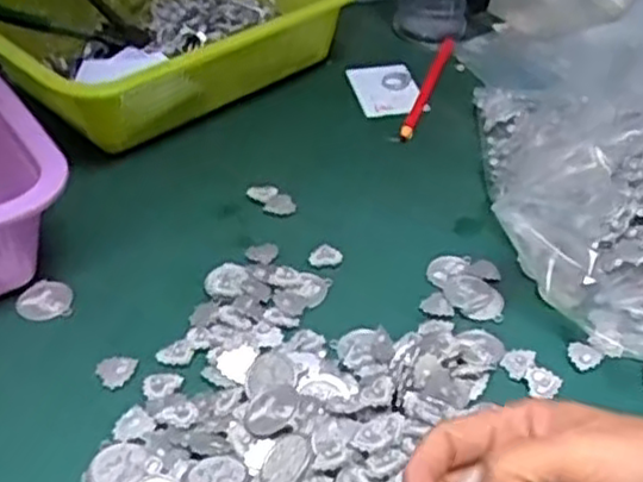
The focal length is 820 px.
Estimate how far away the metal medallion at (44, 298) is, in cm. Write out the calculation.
Edge pixels: (16, 301), (73, 301)
Real span across the view ≈ 3.3 cm
Span in pixels = 73 − 16 = 57 px
Depth = focal length × real span ÷ span in pixels = 820 × 3.3 ÷ 57 = 47.5 cm
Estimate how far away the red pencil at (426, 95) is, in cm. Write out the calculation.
Edge pixels: (452, 38), (402, 141)
Real span across the view ≈ 9.6 cm
Span in pixels = √((452 − 402)² + (141 − 38)²) = 114 px
Depth = focal length × real span ÷ span in pixels = 820 × 9.6 ÷ 114 = 69.1 cm
